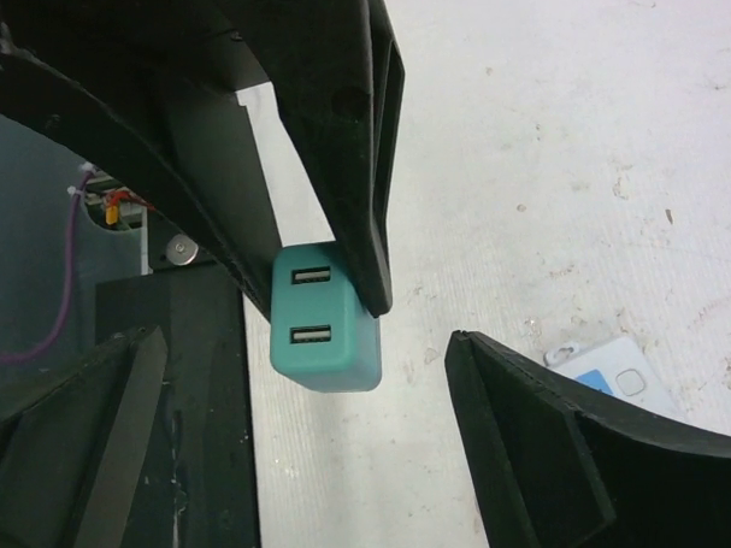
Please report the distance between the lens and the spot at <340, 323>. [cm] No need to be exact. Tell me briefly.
Along the camera's viewing axis, the spot at <340, 323> is 15cm out.
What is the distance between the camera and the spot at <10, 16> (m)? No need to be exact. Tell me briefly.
The camera sees the spot at <10, 16> at a depth of 0.08m.
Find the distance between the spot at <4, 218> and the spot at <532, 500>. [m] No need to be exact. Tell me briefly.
The spot at <4, 218> and the spot at <532, 500> are 0.56m apart.
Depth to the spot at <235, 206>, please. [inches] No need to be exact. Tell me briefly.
The camera is separated from the spot at <235, 206> by 6in.
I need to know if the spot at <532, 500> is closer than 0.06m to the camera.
no
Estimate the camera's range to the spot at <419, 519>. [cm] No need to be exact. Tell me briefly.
The spot at <419, 519> has a depth from the camera of 38cm.
